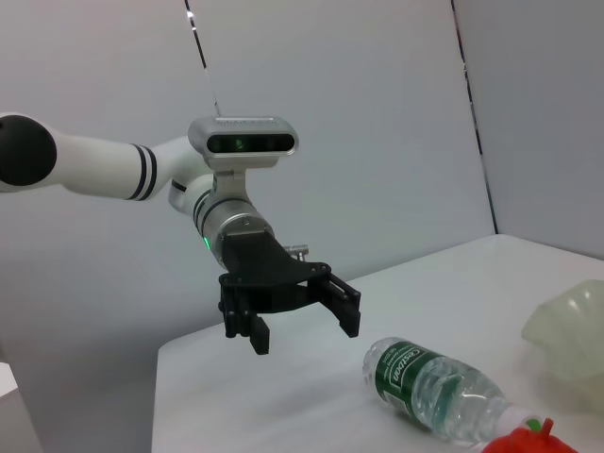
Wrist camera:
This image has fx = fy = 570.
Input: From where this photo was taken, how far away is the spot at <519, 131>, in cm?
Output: Around 85.2 cm
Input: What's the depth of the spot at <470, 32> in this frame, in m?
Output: Around 0.895 m
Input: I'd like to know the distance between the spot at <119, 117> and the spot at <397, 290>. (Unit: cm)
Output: Around 48.5 cm
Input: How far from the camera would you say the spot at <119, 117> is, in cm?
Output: Around 85.0 cm
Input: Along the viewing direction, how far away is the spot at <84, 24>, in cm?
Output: Around 81.8 cm
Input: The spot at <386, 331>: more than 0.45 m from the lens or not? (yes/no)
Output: Yes
